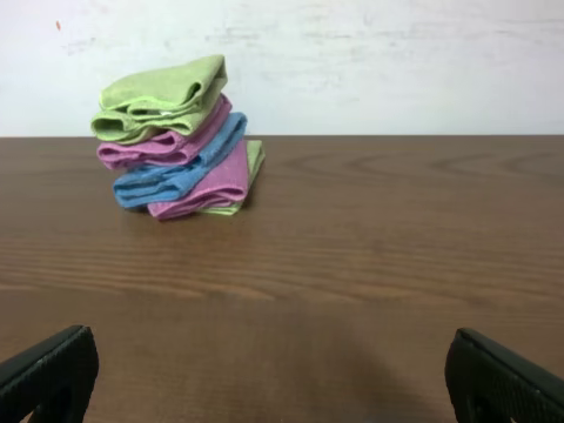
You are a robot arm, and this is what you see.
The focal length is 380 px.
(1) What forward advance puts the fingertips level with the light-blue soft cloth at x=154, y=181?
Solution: ~0.306 metres
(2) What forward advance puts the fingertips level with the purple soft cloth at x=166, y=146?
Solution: ~0.315 metres
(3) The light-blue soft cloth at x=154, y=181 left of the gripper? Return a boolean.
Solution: True
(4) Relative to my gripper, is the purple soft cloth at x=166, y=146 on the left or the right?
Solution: Left
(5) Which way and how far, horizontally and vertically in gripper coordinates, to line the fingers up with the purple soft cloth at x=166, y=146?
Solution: 0.105 metres to the left, then 0.041 metres down
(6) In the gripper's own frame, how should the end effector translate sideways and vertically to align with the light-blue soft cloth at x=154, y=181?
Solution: 0.120 metres to the left, then 0.076 metres down
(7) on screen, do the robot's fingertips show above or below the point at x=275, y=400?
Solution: Above
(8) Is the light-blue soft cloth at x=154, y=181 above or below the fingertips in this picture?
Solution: Above
